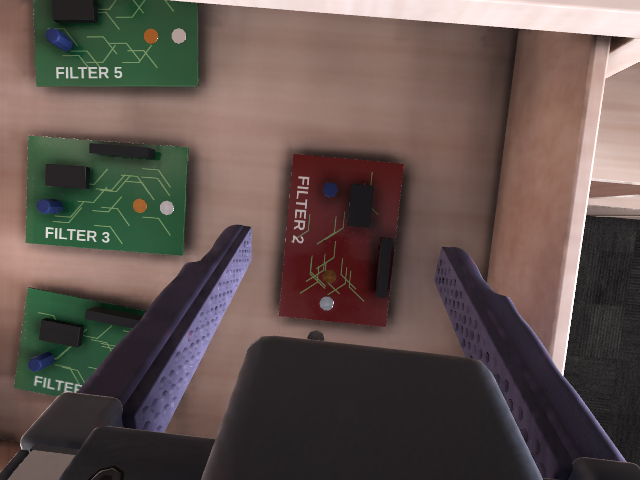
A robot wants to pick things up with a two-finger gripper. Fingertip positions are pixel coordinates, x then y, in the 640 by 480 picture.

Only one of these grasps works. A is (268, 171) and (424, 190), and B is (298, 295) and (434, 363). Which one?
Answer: A

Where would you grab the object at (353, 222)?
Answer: [[267, 233], [413, 248]]

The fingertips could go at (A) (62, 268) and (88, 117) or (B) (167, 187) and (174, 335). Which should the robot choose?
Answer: A

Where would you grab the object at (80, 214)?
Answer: [[107, 269], [113, 122]]

